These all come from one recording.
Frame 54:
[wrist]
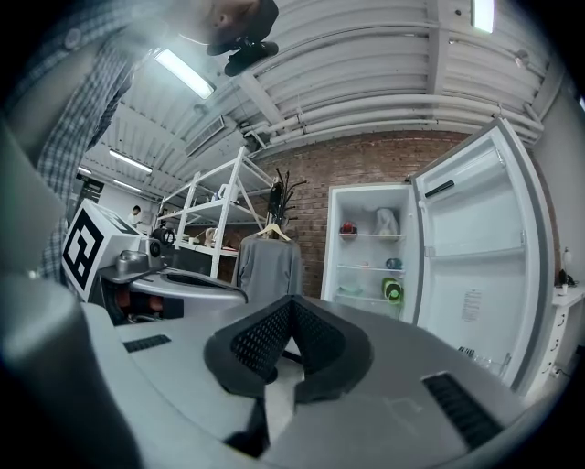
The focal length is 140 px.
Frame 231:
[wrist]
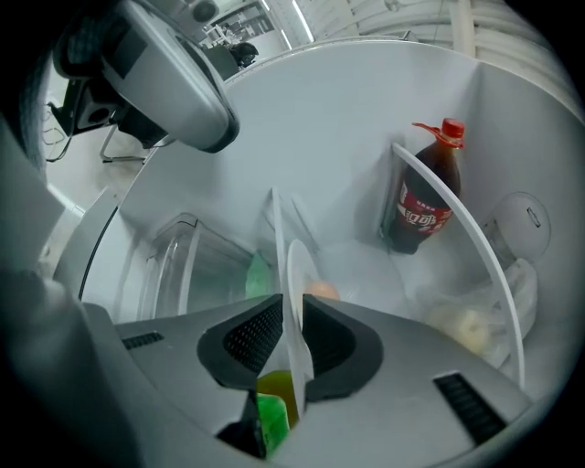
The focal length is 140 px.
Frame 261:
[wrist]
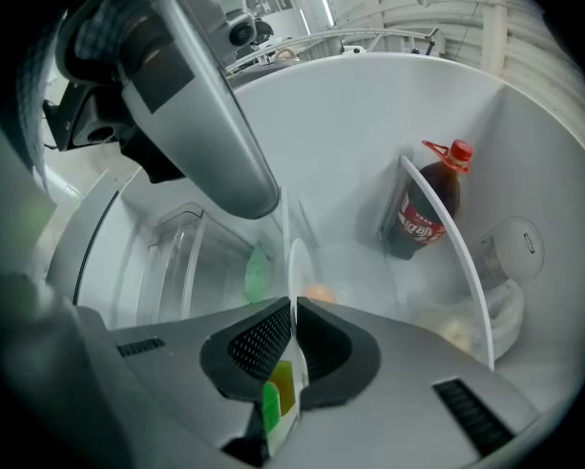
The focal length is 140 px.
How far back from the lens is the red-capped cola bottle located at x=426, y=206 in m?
0.17 m
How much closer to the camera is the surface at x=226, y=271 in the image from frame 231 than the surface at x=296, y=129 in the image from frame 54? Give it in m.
1.09 m
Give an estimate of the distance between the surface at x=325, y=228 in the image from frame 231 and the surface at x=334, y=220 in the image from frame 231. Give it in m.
0.03 m
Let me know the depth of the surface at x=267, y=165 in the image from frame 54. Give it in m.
1.95 m
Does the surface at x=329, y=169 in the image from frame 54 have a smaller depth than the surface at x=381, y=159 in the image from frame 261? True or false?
false
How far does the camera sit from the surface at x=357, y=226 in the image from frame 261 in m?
0.36 m
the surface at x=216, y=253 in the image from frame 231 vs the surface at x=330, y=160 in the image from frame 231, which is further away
the surface at x=216, y=253 in the image from frame 231
